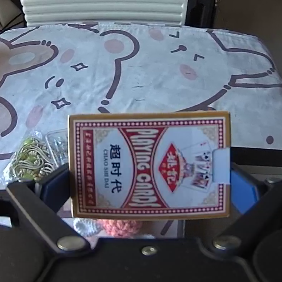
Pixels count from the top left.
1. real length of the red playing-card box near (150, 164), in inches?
Probably 2.8 in.
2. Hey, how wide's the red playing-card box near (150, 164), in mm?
The red playing-card box near (150, 164): about 47 mm.
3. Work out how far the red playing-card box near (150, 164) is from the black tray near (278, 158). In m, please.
My estimate is 0.309 m.
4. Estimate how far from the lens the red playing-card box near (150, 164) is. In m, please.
About 0.115 m.
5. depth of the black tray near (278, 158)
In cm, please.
Close to 35.4 cm.
